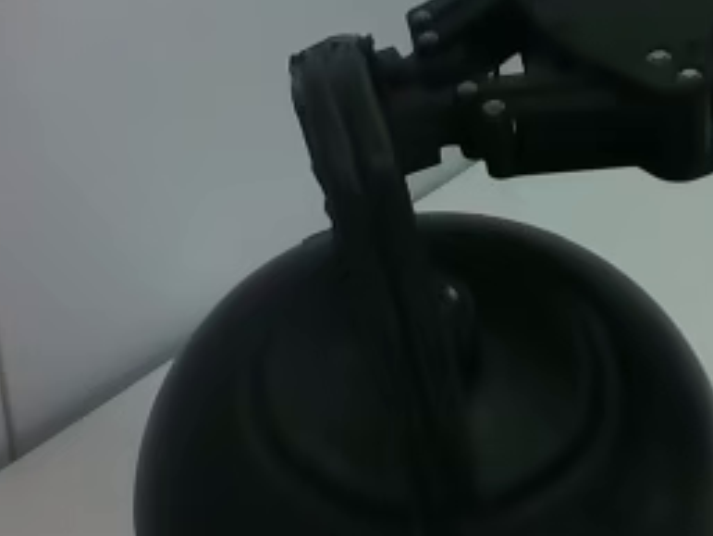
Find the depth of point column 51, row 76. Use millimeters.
633 millimeters
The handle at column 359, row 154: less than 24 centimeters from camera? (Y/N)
N
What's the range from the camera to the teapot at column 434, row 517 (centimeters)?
32.7 centimeters
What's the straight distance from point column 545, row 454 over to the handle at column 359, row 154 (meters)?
0.069 meters
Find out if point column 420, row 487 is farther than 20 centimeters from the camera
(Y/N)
Y
